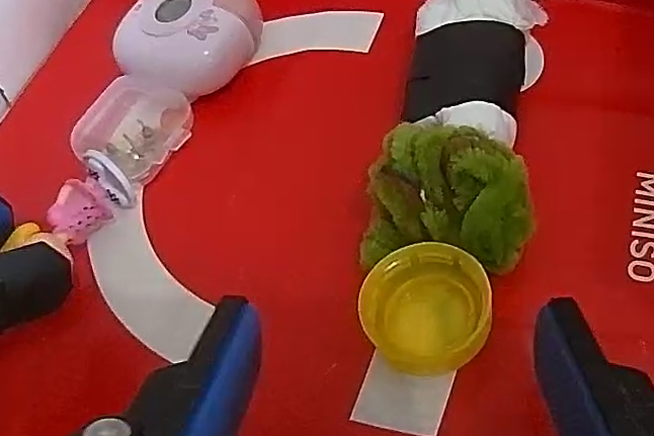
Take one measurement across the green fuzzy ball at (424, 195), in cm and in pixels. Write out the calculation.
Physical size ≈ 3.9 cm
Edge pixels: (367, 195), (529, 197)
Size in the image = √((529 − 367)² + (197 − 195)²) = 162 px
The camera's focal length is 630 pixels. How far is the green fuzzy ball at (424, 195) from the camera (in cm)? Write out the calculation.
Distance from the camera = focal length × physical size ÷ size in the image = 630 × 3.9 ÷ 162 = 15.2 cm
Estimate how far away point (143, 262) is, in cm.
16.6
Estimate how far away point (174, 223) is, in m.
0.174
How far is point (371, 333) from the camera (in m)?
0.138
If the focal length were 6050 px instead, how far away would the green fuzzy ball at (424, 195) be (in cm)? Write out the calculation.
Distance from the camera = focal length × physical size ÷ size in the image = 6050 × 3.9 ÷ 162 = 145.6 cm
